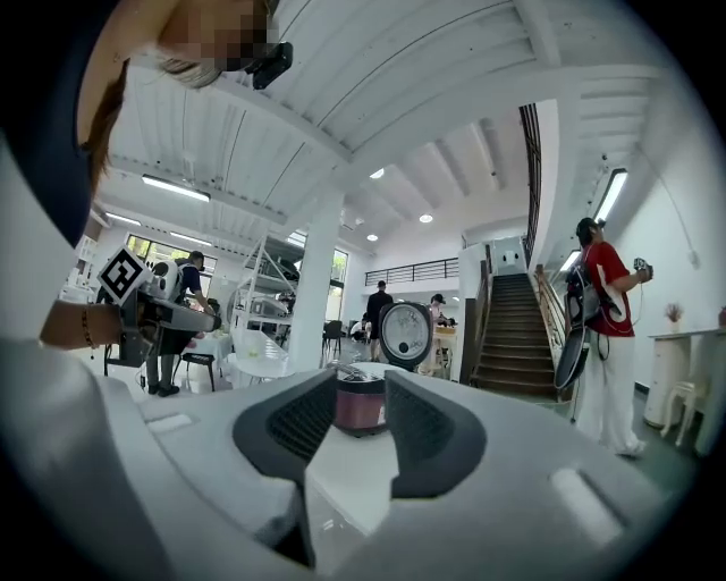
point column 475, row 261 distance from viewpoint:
3.29 m
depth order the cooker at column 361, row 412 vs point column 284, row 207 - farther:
point column 284, row 207
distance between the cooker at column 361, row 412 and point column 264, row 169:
2.74 m
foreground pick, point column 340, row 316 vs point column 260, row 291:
point column 260, row 291
